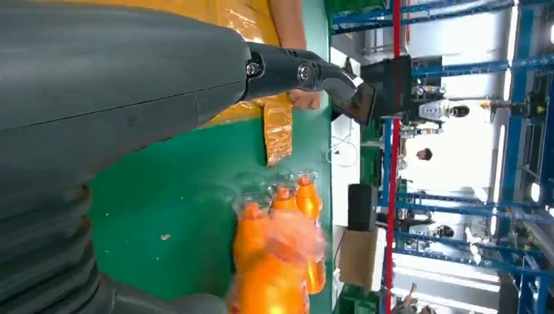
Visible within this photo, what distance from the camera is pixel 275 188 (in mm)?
547

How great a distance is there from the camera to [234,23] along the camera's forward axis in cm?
43.4

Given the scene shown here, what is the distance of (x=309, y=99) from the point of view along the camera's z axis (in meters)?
0.595

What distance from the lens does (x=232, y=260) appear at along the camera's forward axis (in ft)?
1.485

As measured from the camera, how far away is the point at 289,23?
0.532m
